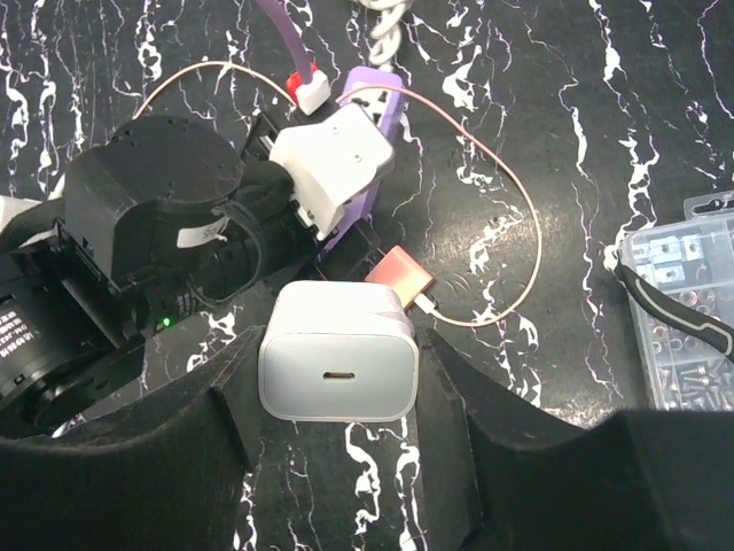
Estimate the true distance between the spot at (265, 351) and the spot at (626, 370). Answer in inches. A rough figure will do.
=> 14in
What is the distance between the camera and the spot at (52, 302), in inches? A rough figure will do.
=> 9in
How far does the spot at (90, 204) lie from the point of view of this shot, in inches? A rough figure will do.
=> 8in
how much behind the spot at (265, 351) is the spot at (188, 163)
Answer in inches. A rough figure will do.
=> 4in
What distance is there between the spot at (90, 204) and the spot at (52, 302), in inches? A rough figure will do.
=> 2in
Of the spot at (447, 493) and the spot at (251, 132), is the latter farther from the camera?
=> Yes
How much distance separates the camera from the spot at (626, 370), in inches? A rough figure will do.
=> 16in
